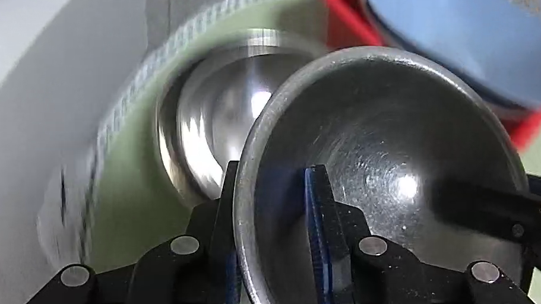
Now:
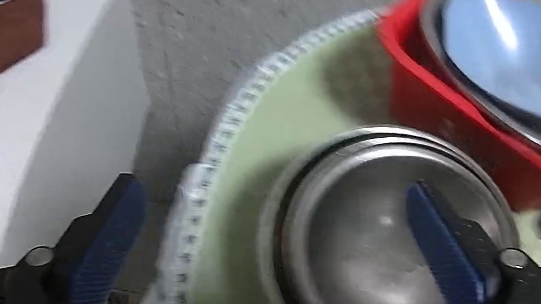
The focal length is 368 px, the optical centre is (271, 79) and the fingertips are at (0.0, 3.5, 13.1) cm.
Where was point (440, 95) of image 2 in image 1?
[358, 34]
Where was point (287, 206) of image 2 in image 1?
[181, 87]
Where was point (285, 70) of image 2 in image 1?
[244, 7]
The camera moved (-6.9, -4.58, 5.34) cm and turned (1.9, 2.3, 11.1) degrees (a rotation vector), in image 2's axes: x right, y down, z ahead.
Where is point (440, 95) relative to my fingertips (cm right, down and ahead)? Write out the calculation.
In image 1: (358, 34)
Lens distortion: too large to triangulate
Depth by eye ≈ 27.7 cm
Right of the camera ≈ 13.7 cm
Down from the camera ≈ 1.3 cm
Offset = (right, down, depth) - fingertips = (13.7, 1.3, 27.7) - (0.0, 3.5, 13.1) = (13.7, -2.2, 14.6) cm
Would the fingertips close on that exact spot? no
